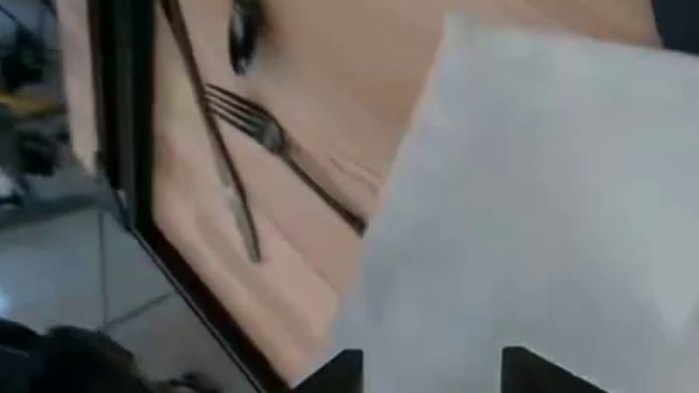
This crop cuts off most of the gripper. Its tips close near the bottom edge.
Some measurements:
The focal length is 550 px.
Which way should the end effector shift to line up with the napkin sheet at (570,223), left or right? right
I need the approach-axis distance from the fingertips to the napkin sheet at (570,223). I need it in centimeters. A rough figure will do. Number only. 14
